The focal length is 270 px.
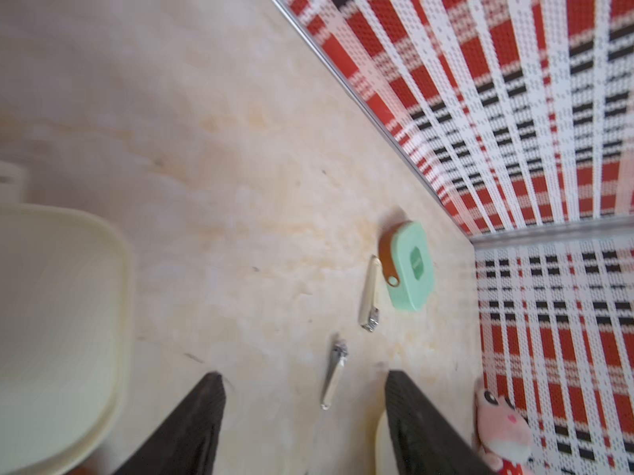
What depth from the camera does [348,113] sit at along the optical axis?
0.36 metres

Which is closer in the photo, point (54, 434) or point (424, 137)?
point (54, 434)

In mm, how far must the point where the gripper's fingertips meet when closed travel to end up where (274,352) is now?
130

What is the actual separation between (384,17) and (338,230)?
264 millimetres

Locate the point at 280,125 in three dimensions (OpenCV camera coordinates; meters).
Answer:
(-0.037, -0.103, 0.258)

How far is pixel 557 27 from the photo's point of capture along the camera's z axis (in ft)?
1.09

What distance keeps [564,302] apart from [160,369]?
87.6cm

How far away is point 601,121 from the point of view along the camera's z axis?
1.441 feet

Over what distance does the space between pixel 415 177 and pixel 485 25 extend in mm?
227

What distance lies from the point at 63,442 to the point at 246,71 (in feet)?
0.85

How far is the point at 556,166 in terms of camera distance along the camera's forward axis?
54.4 cm

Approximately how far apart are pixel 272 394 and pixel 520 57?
48.6cm

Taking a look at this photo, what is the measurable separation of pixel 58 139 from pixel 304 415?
0.25m

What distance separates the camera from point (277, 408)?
21.2cm

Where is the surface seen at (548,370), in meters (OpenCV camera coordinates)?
(0.544, 0.295, 0.664)

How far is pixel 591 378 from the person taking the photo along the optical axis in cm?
61.9

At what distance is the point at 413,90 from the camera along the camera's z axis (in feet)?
1.42

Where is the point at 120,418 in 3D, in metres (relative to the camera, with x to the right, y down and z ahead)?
(-0.104, 0.090, 0.136)

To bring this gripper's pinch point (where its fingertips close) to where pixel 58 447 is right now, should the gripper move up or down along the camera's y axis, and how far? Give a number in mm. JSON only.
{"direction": "down", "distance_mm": 33}

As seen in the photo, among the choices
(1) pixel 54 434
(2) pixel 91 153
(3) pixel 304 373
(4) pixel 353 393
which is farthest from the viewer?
(4) pixel 353 393

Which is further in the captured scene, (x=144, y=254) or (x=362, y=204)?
(x=362, y=204)

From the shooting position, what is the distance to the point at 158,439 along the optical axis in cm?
6.2

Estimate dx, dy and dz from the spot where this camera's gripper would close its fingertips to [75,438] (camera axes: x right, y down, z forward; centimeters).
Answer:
(-10.0, 3.2, 1.5)

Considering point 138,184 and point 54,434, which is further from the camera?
point 138,184

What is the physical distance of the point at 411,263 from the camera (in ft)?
1.25

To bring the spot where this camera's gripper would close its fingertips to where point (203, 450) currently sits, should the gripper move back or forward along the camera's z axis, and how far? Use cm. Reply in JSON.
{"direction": "back", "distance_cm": 1.7}

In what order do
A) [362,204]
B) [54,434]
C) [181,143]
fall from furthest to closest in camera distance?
[362,204] → [181,143] → [54,434]
